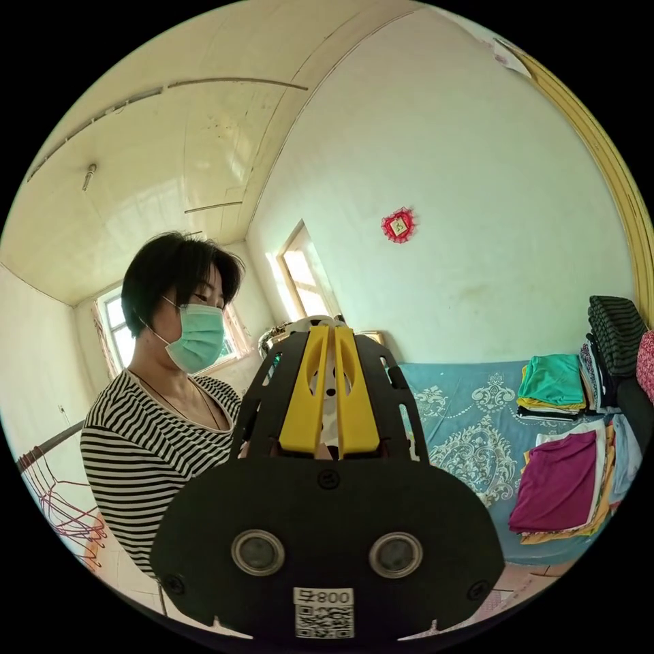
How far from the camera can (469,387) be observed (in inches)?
49.41

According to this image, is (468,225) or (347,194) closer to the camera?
(468,225)

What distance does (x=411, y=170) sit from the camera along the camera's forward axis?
4.103 ft

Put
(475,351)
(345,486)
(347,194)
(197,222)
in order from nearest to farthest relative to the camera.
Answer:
1. (345,486)
2. (475,351)
3. (347,194)
4. (197,222)

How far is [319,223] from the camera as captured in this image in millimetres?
2518

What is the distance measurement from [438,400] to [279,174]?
4.070 metres

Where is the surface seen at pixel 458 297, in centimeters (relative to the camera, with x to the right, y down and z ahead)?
(115.9, -31.1, 144.9)

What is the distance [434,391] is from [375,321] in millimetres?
1205

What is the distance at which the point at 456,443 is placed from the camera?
2.844 feet

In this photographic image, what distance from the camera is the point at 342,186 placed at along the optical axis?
1913 mm

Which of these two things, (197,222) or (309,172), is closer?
(309,172)

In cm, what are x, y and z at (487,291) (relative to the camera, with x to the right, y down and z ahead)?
(129.7, -32.9, 121.7)

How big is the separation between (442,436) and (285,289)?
399.1cm

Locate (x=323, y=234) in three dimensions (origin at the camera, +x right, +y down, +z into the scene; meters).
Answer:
(-0.059, -1.411, 2.535)

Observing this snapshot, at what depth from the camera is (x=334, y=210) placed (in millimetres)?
2194

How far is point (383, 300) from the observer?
2185 millimetres

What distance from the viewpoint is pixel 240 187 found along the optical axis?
294.5 centimetres

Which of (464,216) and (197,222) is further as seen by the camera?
(197,222)

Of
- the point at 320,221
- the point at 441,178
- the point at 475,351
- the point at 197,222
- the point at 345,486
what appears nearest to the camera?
the point at 345,486

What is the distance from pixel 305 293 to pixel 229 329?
2399 mm

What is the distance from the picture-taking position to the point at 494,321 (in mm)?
1244

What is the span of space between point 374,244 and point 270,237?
9.186ft

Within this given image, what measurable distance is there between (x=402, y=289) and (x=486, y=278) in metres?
0.869
